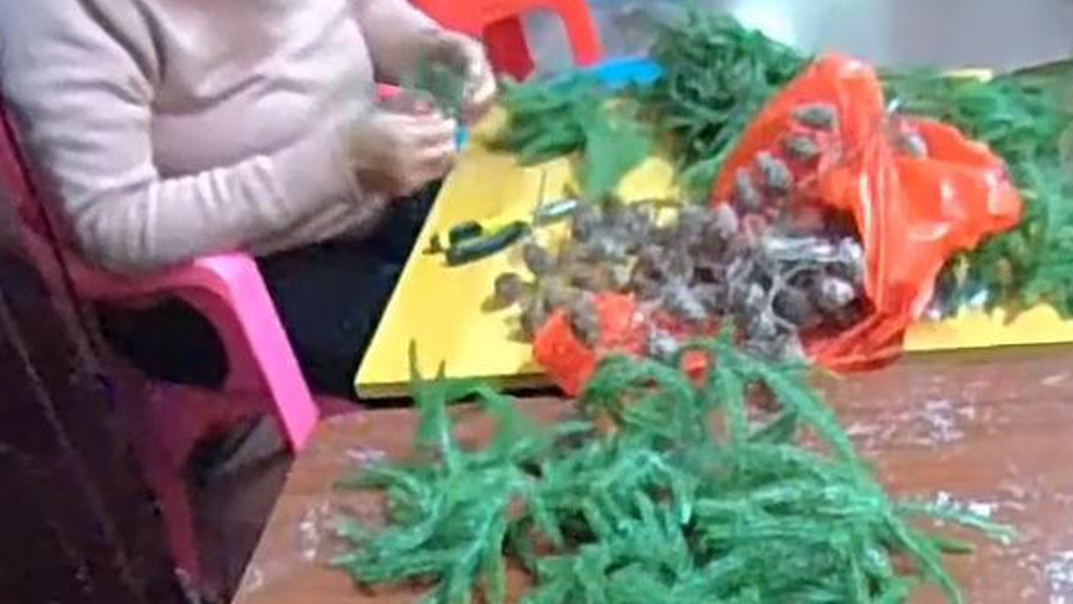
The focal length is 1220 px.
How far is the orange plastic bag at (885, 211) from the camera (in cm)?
94.9
